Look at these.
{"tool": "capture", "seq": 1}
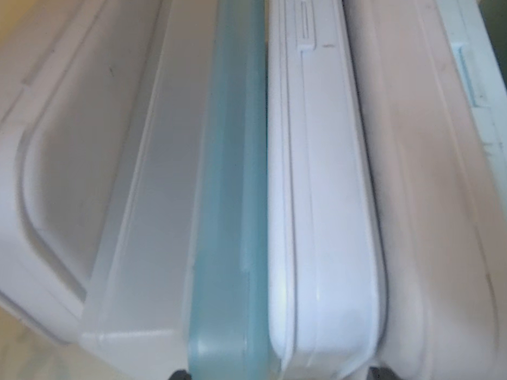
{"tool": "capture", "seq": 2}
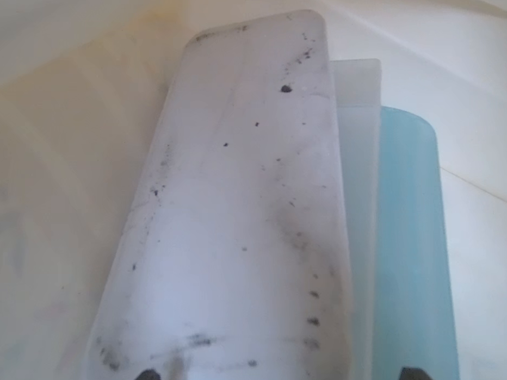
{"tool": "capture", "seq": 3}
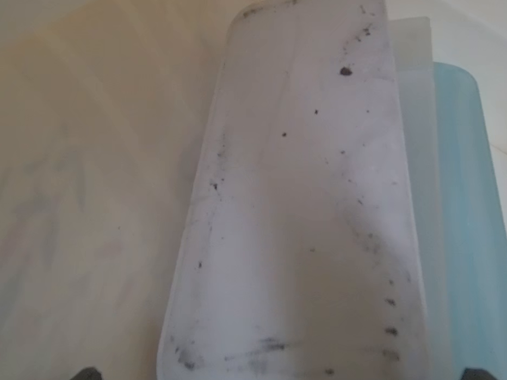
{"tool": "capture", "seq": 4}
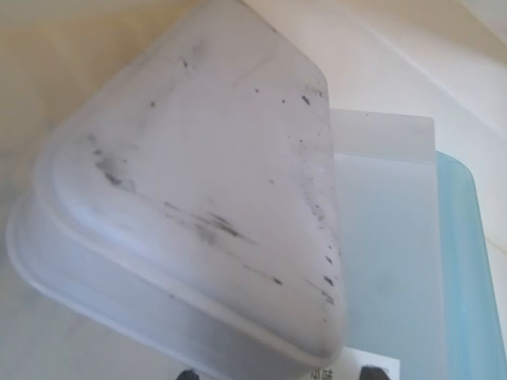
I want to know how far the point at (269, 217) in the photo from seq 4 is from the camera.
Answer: I'd say 11.1 cm.
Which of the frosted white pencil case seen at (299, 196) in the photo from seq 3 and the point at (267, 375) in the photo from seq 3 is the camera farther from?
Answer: the frosted white pencil case seen at (299, 196) in the photo from seq 3
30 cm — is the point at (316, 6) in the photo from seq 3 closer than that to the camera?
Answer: Yep
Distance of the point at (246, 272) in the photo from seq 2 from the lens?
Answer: Its depth is about 12.0 cm.
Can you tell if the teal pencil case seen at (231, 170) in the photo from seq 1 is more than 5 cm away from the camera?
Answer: Yep
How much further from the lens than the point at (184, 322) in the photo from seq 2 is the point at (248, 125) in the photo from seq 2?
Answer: Around 3.9 cm deeper.
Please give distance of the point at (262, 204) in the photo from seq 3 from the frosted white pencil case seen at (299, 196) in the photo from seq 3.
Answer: Around 1.3 cm.
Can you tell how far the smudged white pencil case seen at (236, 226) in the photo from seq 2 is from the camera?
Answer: The smudged white pencil case seen at (236, 226) in the photo from seq 2 sits about 13.0 cm away.
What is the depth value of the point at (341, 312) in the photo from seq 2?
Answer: 10.8 cm.
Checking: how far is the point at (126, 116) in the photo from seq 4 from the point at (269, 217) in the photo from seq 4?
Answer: I get 5.0 cm.
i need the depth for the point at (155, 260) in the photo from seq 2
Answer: I'd estimate 13.2 cm.
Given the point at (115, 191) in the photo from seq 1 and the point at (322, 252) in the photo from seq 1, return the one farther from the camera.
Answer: The point at (115, 191) in the photo from seq 1 is farther.
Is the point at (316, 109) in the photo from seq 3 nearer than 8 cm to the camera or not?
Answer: Nope
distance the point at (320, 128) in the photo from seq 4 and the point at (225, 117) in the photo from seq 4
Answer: I get 5.0 cm.
